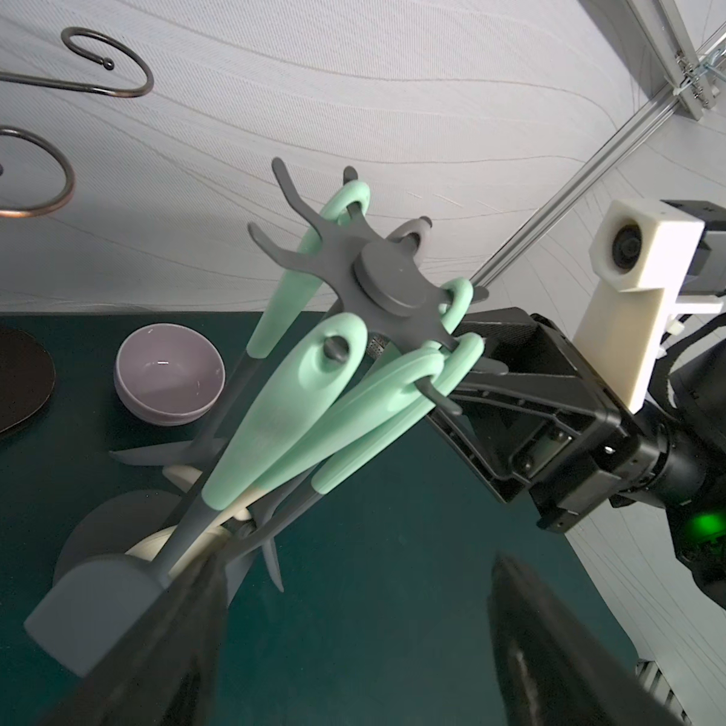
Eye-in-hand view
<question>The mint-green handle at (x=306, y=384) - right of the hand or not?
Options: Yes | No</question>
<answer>No</answer>
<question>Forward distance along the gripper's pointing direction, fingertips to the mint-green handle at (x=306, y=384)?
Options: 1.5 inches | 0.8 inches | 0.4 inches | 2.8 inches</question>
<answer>1.5 inches</answer>
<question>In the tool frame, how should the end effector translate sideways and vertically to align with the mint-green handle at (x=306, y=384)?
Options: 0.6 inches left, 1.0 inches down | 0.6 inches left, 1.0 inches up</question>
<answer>0.6 inches left, 1.0 inches up</answer>
